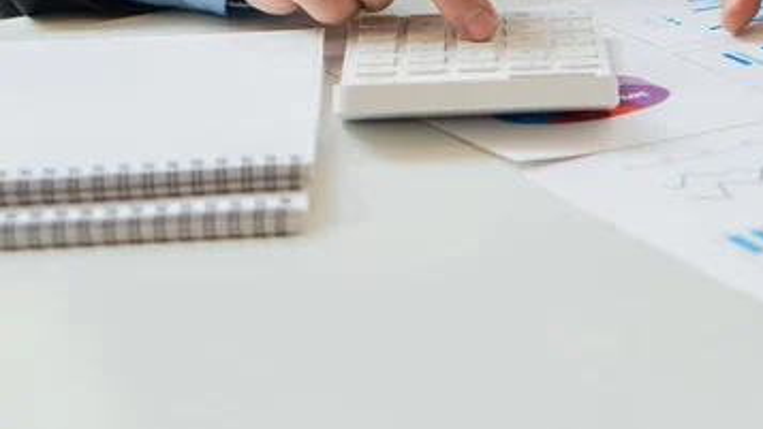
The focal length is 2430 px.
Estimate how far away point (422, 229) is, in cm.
99.9
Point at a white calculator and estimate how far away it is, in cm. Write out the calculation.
Location: (473, 67)
Opposite edges: (343, 71), (610, 65)
Apparent size = √((610 − 343)² + (71 − 65)²) = 267 px
Physical size ≈ 12.3 cm
Depth = focal length × physical size ÷ apparent size = 2430 × 12.3 ÷ 267 = 111.9 cm
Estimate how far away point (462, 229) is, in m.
1.00
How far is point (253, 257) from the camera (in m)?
0.98
